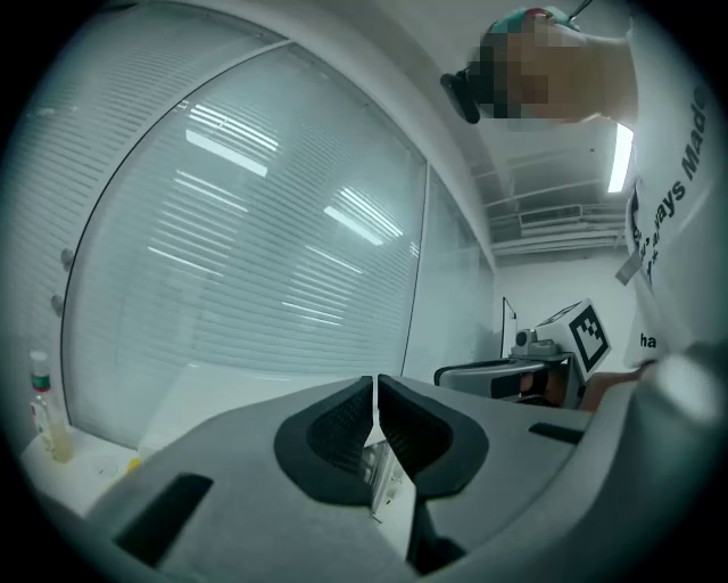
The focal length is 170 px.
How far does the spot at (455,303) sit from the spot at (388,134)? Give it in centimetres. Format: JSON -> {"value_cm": 116.9}
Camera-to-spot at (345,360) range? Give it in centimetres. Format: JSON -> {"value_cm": 53.2}
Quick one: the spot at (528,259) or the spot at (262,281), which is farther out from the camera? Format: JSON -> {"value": "spot at (528,259)"}
